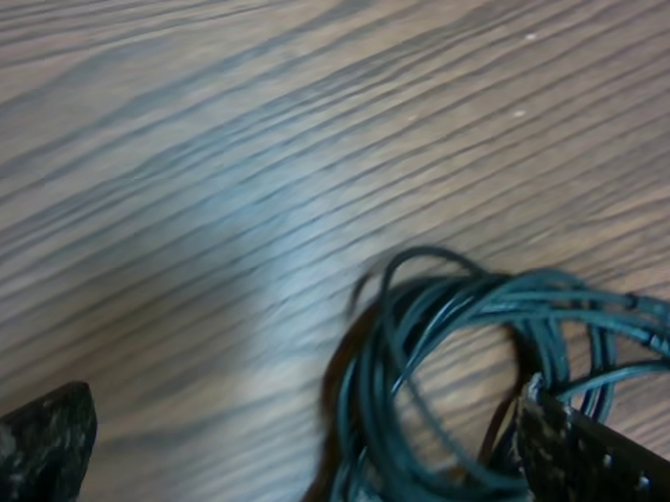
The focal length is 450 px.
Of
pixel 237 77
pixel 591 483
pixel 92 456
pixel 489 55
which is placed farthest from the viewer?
pixel 489 55

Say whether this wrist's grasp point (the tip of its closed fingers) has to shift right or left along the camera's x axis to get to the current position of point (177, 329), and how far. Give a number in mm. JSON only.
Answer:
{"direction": "left", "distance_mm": 49}

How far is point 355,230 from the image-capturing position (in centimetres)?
17.4

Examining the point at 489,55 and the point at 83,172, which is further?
the point at 489,55

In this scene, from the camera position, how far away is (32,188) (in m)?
0.146

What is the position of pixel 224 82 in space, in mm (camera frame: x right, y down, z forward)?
(-41, -62, 165)

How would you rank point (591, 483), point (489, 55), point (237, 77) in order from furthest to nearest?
point (489, 55), point (237, 77), point (591, 483)

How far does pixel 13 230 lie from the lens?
0.143 metres

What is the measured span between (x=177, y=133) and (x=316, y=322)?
8.5cm

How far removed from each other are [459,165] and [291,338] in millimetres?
98

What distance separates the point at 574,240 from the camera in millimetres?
200

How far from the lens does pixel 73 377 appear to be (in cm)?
14.4

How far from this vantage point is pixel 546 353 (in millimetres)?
175

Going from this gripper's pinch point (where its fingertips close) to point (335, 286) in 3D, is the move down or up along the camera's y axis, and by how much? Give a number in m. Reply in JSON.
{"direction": "up", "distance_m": 0.021}

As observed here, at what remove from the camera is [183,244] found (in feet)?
0.515

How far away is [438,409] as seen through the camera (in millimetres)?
177

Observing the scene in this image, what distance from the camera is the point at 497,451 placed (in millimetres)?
181

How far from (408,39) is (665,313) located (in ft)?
0.467

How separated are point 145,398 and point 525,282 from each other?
13.7 cm

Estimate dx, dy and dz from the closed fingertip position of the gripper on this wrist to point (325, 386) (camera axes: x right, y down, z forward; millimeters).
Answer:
(2, 16, 71)

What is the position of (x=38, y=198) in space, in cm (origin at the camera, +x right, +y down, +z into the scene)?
(-9.9, -1.8, 14.6)

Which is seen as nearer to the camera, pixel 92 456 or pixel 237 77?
pixel 92 456

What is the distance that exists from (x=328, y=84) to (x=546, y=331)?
12.6 centimetres

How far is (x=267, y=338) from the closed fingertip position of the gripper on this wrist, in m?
0.070

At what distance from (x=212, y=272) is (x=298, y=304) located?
0.033m

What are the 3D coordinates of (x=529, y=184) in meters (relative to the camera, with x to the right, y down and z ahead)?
(0.083, -0.028, 0.196)
